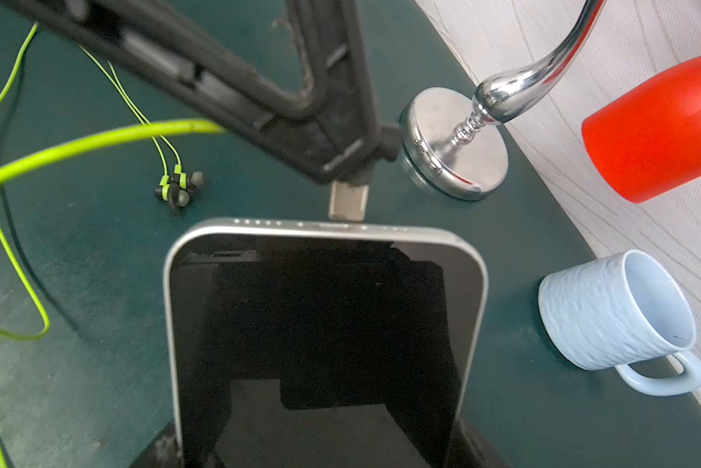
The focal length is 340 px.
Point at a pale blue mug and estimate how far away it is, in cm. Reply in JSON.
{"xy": [615, 309], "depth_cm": 31.7}
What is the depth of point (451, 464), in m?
0.085
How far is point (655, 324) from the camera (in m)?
0.344
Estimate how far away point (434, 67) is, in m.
0.525
